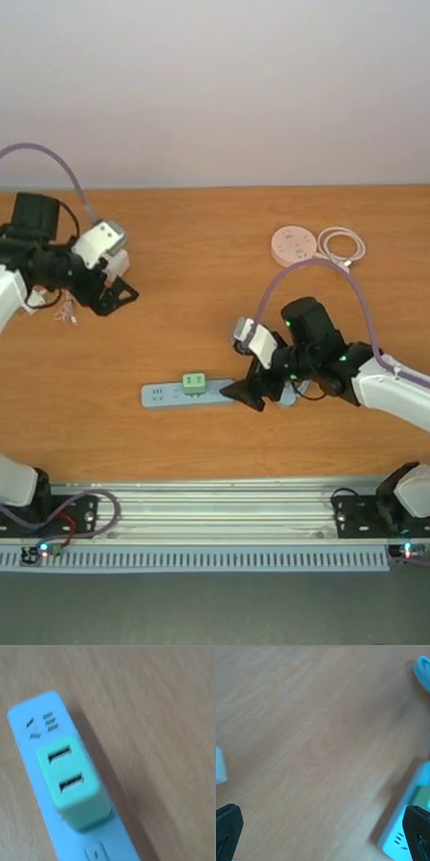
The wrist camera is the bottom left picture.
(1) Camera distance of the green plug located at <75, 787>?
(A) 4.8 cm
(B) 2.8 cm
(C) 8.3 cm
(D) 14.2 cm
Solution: (D)
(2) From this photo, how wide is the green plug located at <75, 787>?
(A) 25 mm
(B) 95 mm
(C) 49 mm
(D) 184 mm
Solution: (A)
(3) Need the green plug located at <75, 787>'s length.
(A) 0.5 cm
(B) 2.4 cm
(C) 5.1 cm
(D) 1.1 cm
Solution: (C)
